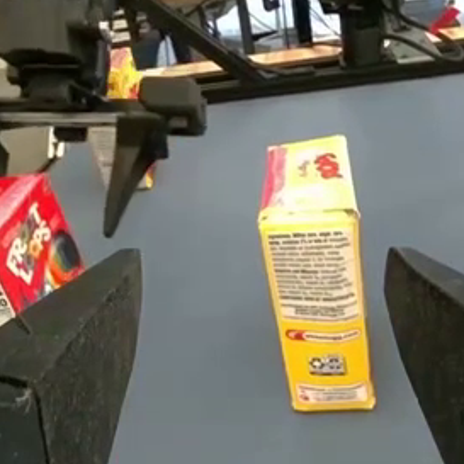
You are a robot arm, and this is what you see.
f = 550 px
Prompt: Locate a yellow box with one point. If it isn't there, say "none".
Response: (315, 274)

